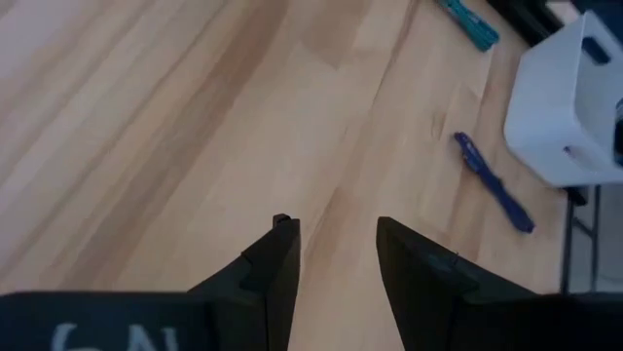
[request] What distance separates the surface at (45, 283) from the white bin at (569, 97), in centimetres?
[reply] About 49 centimetres, straight-line.
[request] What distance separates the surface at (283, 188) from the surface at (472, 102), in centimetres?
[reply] About 28 centimetres, straight-line.
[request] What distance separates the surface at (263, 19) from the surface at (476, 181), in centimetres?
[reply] About 29 centimetres, straight-line.
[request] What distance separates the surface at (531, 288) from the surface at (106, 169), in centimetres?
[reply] About 45 centimetres, straight-line.
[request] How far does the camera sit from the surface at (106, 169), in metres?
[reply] 0.21 metres or so.
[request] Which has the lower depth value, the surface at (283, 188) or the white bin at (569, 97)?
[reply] The nearer one is the surface at (283, 188).
